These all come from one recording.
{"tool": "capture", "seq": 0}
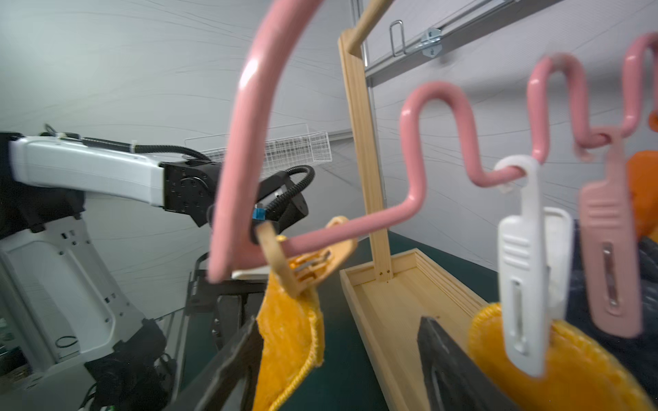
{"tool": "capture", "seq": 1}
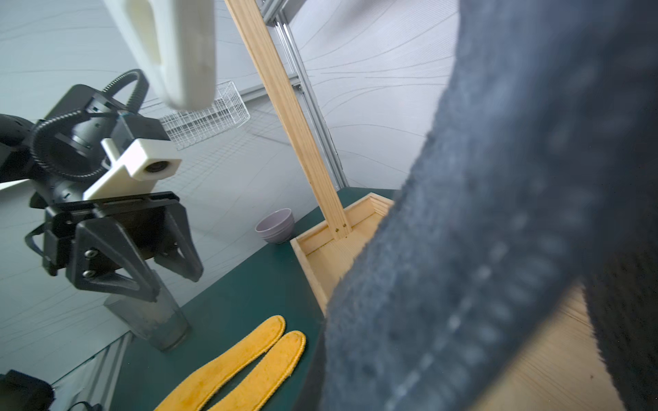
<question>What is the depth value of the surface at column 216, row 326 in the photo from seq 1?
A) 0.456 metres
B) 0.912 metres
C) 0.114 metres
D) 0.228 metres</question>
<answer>A</answer>
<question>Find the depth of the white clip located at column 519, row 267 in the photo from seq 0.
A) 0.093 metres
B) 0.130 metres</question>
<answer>A</answer>
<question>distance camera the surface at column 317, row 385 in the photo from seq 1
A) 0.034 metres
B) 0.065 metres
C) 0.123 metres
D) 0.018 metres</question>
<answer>B</answer>
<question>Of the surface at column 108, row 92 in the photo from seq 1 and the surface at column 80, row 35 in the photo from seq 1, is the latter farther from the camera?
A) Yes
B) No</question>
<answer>A</answer>
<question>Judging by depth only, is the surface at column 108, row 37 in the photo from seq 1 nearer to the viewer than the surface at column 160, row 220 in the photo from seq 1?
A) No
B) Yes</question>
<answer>A</answer>
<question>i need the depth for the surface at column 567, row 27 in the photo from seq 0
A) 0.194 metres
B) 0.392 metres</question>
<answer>B</answer>
